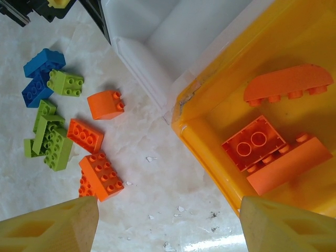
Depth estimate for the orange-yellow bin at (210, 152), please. 0.187 meters or so.
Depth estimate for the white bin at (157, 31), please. 0.251 meters or so.
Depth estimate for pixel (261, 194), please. 0.177 meters or so.
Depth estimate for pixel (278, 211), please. 0.073 meters or so.
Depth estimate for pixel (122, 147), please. 0.289 meters or so.
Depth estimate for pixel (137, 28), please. 0.232 meters or so.
